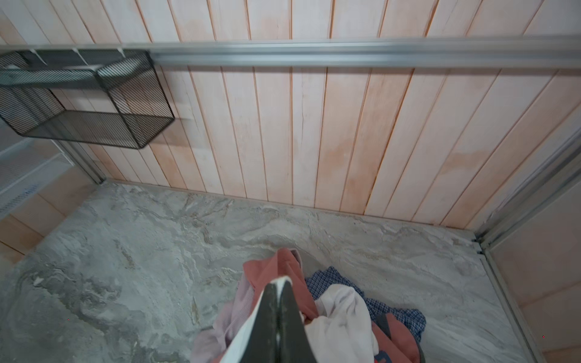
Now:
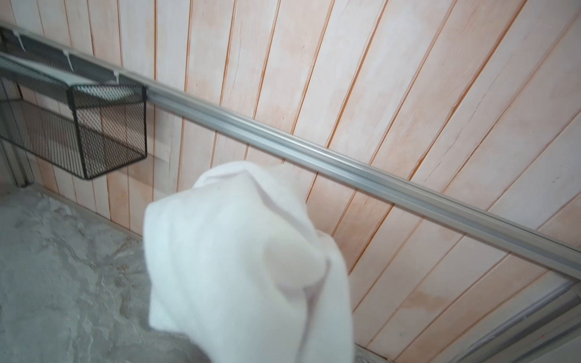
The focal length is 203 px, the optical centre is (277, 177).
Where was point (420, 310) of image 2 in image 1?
[459, 171]
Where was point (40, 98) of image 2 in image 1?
[76, 104]
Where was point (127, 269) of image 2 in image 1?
[197, 215]
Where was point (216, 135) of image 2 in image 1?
[223, 74]
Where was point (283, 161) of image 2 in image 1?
[291, 73]
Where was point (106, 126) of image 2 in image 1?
[133, 108]
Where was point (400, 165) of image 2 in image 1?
[411, 25]
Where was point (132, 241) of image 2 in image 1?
[193, 195]
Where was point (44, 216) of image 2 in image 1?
[125, 197]
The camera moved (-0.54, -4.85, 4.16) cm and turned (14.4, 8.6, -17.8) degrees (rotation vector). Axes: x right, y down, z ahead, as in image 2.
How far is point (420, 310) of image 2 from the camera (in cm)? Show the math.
Match in image 1: (459, 171)
Lens distortion: small, but non-square pixels can throw off triangulation
Depth ~ 41.6 cm
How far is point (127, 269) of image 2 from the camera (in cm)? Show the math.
Match in image 1: (197, 215)
Lens distortion: small, but non-square pixels can throw off triangulation
Depth ~ 46.2 cm
